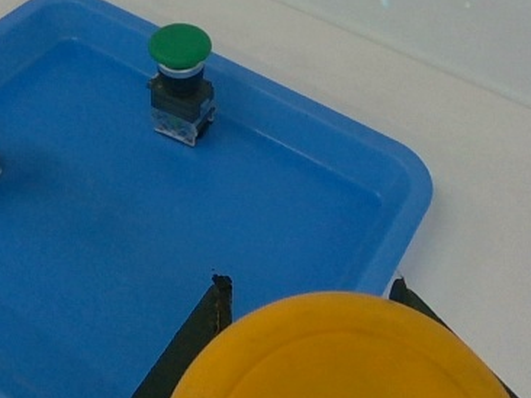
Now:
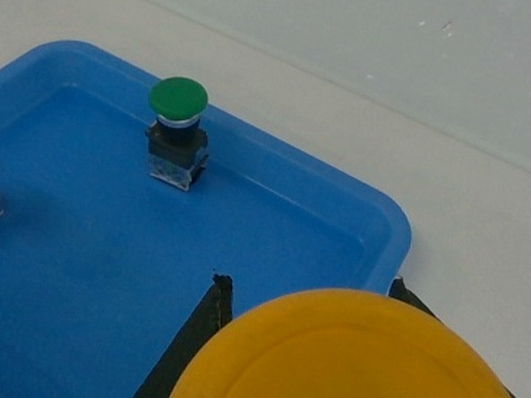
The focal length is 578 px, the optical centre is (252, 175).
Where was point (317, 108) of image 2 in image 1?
[331, 57]
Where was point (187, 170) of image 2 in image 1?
[193, 124]
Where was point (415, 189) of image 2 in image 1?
[436, 141]
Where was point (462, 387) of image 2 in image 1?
on the gripper
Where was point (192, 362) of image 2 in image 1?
on the gripper
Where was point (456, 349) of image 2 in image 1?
on the gripper
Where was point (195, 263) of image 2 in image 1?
[202, 222]
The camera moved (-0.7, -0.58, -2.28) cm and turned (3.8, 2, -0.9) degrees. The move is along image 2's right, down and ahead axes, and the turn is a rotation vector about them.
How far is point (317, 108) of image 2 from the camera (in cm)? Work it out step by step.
In image 1: (331, 57)
Lens distortion: small
Without the rotation = (331, 57) rotated by (-3.8, -2, 0.9) degrees = (311, 98)
Shift in y = 98 - 108 = -10 px
Pixels from centre = 98 - 175 = -77 px
Depth = (focal length * move down - pixels from centre * move ahead) / shift = (578 * (-0.58) - (-77) * (-2.28)) / (-10) = (-335.24 - 175.56) / (-10) = -510.8 / (-10) = 51.1 cm
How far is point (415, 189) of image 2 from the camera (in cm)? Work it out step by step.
In image 1: (436, 141)
Lens distortion: small
Without the rotation = (436, 141) rotated by (-3.8, -2, 0.9) degrees = (414, 182)
Shift in y = 182 - 189 = -7 px, too small to triangulate
Depth by eye ≈ 45.0 cm
